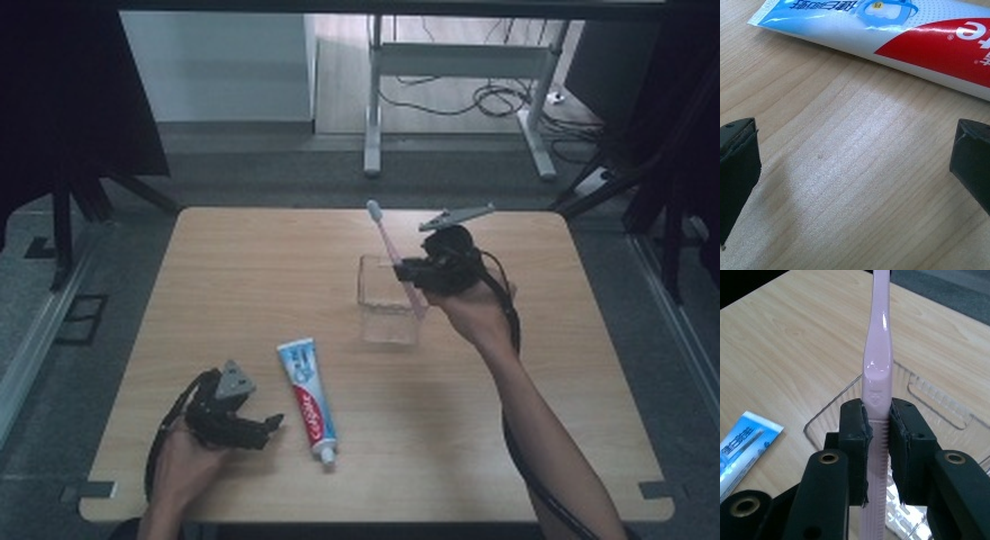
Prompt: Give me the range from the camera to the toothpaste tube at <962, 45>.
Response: about 10.7 cm

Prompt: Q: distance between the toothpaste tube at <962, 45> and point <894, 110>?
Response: about 4.2 cm

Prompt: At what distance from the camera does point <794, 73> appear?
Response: about 13.5 cm

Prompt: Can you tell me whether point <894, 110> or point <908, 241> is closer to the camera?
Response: point <908, 241>

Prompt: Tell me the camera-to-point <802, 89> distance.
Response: about 13.1 cm

